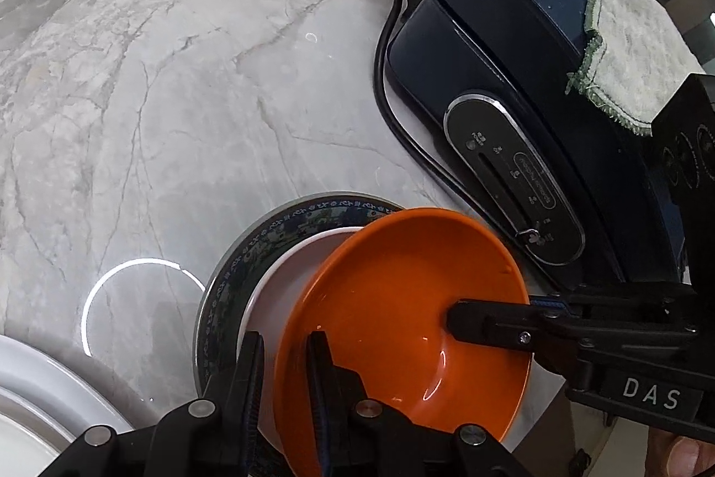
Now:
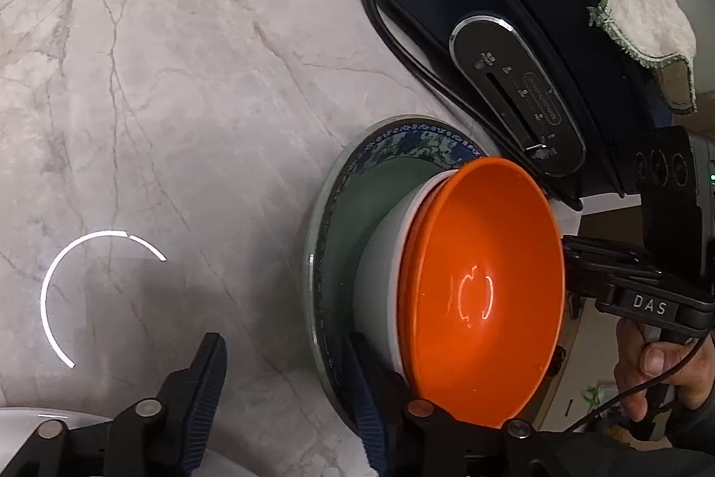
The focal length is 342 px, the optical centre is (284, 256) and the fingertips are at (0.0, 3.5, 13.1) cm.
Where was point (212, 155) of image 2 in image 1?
[193, 203]
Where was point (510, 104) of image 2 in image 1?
[503, 185]
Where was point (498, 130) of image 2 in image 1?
[488, 212]
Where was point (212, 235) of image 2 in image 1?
[177, 262]
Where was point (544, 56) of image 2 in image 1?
[536, 136]
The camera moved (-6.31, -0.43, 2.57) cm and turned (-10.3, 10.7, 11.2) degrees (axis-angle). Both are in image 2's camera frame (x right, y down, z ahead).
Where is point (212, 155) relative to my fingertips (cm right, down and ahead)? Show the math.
In image 1: (193, 203)
Lens distortion: small
Corrected for the turn = (193, 203) rotated by (10.3, -10.7, -11.2) degrees = (98, 159)
Parallax in x = 98 - 212 = -114 px
Pixels from centre = 98 - 284 = -186 px
Depth = (focal length * move right - pixels from centre * move ahead) / parallax = (342 * (-6.31) - (-186) * 2.57) / (-114) = (-2158.02 - (-478.02)) / (-114) = -1680 / (-114) = 14.7 cm
Right of the camera: about -3.2 cm
Down from the camera: about -4.5 cm
From the fingertips = (right, down, depth) - fingertips = (-3.2, -4.5, 14.7) - (0.0, 3.5, 13.1) = (-3.2, -8.0, 1.6) cm
If I closed now, would that point be between the fingertips? no
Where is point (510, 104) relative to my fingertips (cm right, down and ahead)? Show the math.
In image 1: (503, 185)
Lens distortion: too large to triangulate
Depth by eye: about 19.2 cm
Right of the camera: about 16.7 cm
Down from the camera: about -11.2 cm
From the fingertips = (right, down, depth) - fingertips = (16.7, -11.2, 19.2) - (0.0, 3.5, 13.1) = (16.7, -14.7, 6.1) cm
If I closed now, would that point be between the fingertips? no
